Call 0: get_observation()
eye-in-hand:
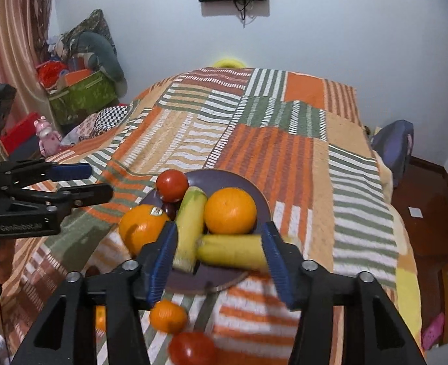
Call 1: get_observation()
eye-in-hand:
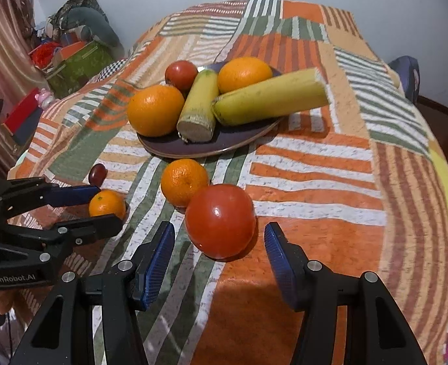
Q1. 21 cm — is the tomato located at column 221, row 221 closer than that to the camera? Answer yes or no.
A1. Yes

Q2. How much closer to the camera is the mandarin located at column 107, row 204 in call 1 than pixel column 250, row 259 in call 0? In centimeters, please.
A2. 3.6

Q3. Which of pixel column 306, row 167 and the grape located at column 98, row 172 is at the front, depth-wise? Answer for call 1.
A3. pixel column 306, row 167

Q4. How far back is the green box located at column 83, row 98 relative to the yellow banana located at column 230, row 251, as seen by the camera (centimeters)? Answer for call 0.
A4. 91.9

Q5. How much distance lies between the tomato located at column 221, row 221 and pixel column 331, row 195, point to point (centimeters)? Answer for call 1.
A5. 8.7

